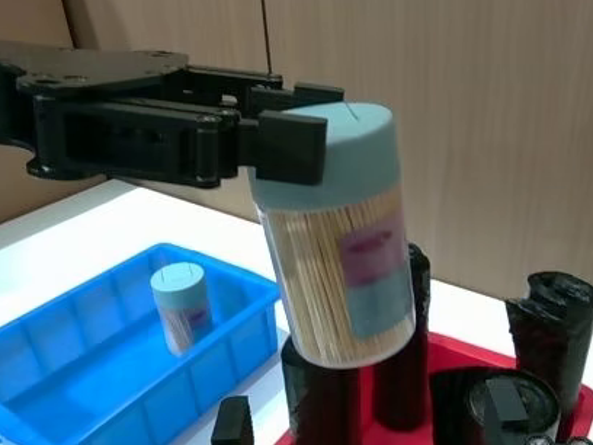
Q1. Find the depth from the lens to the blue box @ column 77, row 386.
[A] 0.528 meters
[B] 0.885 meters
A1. [A]

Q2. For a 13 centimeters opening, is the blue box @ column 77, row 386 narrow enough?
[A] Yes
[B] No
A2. [B]

